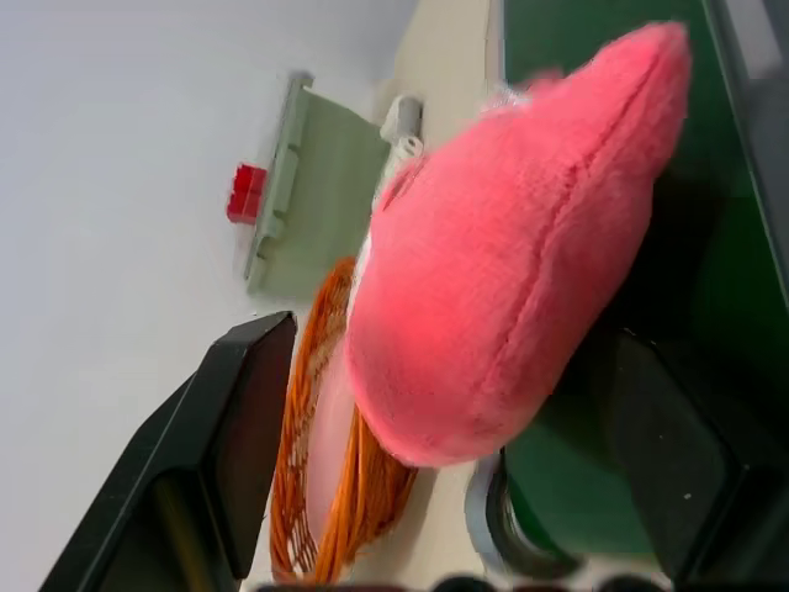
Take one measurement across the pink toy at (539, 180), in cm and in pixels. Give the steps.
Actual span: about 8.9 cm
Endpoints: (376, 434), (635, 32)
Span in the image = sqrt((635 - 376)^2 + (434 - 32)^2) = 478 px
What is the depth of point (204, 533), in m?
0.065
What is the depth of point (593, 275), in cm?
8.2
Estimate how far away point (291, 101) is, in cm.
56.6
